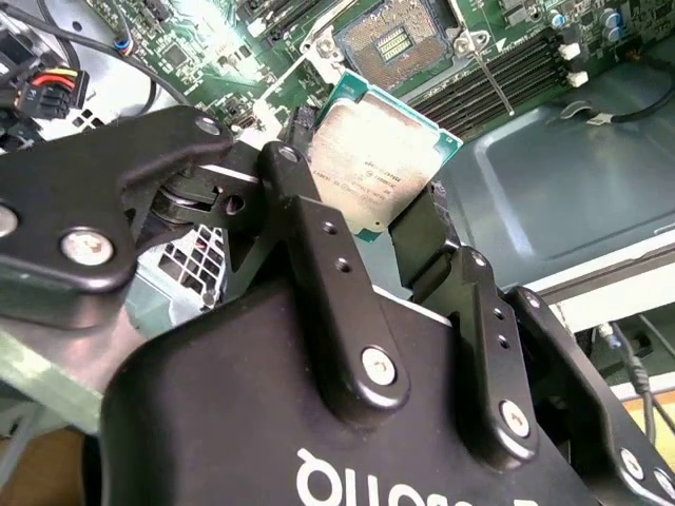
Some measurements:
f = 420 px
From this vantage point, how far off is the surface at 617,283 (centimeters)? Approx. 19.0 centimeters.
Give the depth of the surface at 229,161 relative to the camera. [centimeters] Approx. 11.0 centimeters.
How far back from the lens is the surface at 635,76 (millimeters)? Approx. 252 millimeters.
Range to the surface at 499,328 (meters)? Approx. 0.095 meters.
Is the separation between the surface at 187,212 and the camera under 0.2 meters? Yes.
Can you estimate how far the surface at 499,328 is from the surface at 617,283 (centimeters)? Approx. 13.2 centimeters.
